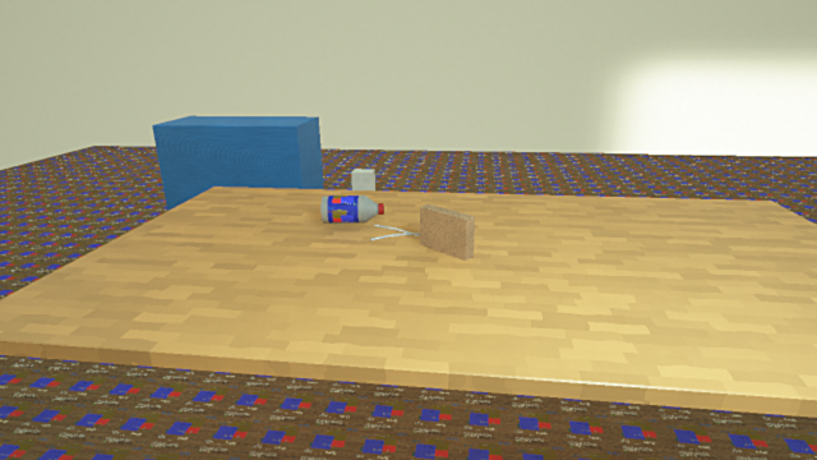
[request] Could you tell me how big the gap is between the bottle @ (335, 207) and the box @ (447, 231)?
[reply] 16.7 centimetres
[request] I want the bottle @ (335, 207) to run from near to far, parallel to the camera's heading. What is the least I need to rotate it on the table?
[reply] 89 deg
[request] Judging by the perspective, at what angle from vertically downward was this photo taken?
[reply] 70 deg
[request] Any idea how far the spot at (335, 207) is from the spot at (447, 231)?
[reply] 32.4 centimetres
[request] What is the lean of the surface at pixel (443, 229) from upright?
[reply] 0 deg
